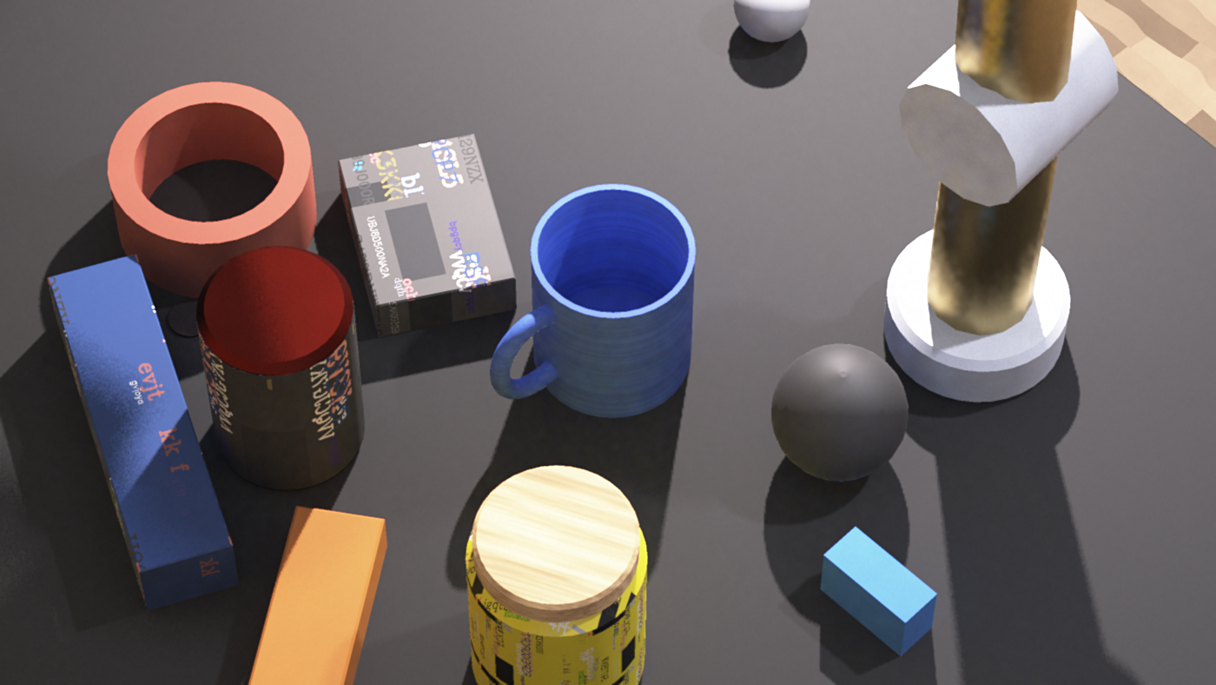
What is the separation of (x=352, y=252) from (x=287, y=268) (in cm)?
14.3

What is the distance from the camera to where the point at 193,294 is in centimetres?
182.1

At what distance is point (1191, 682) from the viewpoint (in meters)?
1.701

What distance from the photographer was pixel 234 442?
1.733 m

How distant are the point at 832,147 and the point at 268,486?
0.355 m

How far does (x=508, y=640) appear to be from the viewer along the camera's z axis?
5.313 ft

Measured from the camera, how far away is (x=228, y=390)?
1695 millimetres

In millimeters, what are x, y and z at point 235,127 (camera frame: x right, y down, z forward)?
(-192, -111, 1849)

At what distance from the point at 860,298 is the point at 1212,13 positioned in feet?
4.450

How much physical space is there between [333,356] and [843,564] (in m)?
0.260

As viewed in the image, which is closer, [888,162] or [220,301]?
[220,301]

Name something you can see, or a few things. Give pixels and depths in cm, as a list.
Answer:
- can (281, 367): 167.0 cm

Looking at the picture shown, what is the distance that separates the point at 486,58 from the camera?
1912 mm

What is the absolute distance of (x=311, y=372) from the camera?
1.677 m

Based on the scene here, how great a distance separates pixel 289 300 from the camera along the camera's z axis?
1689 millimetres

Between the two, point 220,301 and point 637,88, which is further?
point 637,88

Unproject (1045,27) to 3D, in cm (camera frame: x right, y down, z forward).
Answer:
(19.2, -13.9, 158.0)
